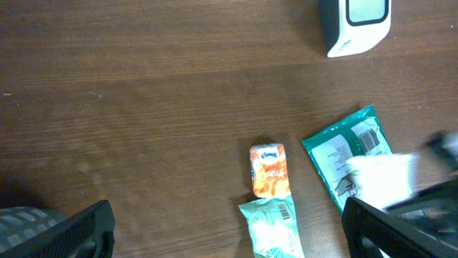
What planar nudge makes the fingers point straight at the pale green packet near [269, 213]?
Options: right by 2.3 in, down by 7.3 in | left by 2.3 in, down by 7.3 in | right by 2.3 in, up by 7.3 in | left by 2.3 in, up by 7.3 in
right by 2.3 in, down by 7.3 in
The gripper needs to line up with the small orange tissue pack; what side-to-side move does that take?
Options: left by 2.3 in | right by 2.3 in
right by 2.3 in
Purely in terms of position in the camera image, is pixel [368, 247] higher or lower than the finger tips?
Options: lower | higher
lower
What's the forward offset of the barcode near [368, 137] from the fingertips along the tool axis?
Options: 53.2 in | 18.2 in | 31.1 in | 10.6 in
10.6 in
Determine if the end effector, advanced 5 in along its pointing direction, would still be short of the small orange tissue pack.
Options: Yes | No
Yes
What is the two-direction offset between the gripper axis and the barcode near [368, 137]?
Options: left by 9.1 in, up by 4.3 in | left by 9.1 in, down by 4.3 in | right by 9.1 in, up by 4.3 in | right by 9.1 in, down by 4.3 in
right by 9.1 in, down by 4.3 in
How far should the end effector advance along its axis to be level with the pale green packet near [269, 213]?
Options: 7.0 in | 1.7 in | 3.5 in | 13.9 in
7.0 in
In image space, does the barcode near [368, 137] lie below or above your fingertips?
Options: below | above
above
